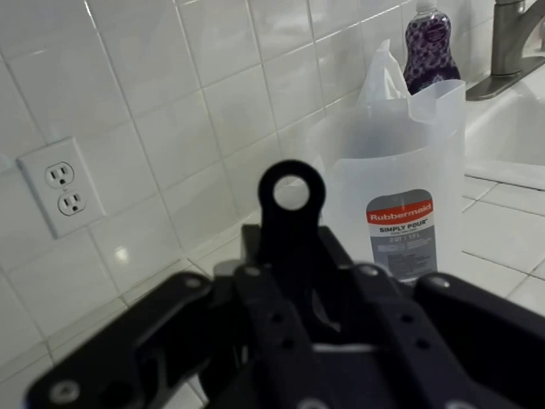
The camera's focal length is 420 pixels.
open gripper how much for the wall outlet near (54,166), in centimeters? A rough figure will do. 7 centimeters
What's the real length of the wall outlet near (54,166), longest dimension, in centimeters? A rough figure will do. 11 centimeters
